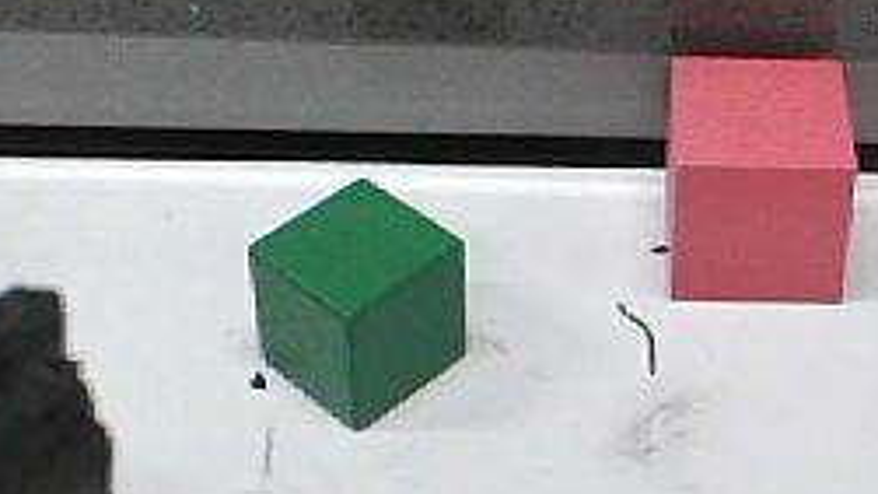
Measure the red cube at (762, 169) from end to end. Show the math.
True size ≈ 8.1 cm
Endpoints: (762, 61), (762, 299)
Size in the image = 299 − 61 = 238 px
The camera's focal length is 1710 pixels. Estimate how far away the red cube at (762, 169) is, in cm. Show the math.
Distance = focal length × true size ÷ size in the image = 1710 × 8.1 ÷ 238 = 58.2 cm
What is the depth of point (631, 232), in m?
0.610
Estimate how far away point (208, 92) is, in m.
0.629
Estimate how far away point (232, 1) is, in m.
0.601
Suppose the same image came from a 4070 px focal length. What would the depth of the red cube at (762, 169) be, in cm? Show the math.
Distance = focal length × true size ÷ size in the image = 4070 × 8.1 ÷ 238 = 138.5 cm
